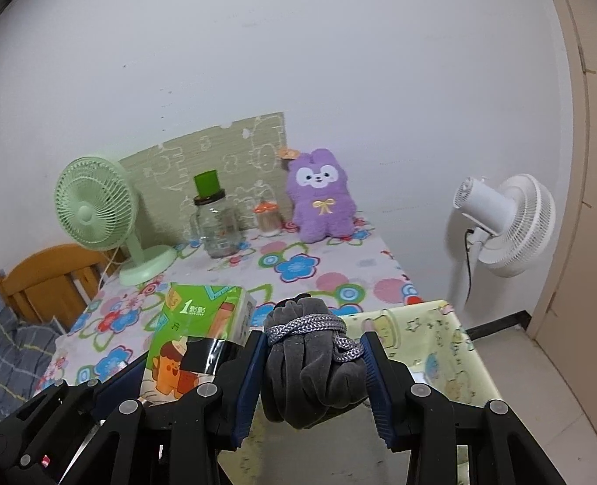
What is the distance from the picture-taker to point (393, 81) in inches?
22.14

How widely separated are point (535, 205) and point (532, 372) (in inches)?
34.91

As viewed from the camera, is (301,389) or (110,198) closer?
(301,389)

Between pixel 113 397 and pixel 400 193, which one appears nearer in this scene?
pixel 113 397

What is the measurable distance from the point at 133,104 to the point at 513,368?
167.7cm

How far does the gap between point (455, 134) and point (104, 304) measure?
3.271ft

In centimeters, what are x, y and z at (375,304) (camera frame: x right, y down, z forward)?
(11.1, 8.7, 36.8)

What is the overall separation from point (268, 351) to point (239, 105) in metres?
0.616

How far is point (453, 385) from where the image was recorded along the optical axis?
0.170m

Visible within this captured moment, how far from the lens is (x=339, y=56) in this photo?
53.4 centimetres

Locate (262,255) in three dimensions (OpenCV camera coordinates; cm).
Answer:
(-7.6, 2.6, 55.9)

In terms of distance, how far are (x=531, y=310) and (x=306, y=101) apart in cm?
135.8

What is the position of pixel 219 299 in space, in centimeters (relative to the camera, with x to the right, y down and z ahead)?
(-4.0, 2.8, 13.1)

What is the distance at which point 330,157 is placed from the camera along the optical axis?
611 millimetres

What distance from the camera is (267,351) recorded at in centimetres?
11.2

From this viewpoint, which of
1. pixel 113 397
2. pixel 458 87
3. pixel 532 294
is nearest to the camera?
pixel 113 397

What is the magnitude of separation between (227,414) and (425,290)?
90.0 centimetres

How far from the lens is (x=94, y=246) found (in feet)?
1.551

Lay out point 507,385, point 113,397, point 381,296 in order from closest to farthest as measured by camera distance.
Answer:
point 113,397 → point 381,296 → point 507,385

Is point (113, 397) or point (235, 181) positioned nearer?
point (113, 397)

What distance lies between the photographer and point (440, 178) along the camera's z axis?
67.4 cm

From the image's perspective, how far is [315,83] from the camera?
0.565 metres

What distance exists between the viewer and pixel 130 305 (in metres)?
0.478
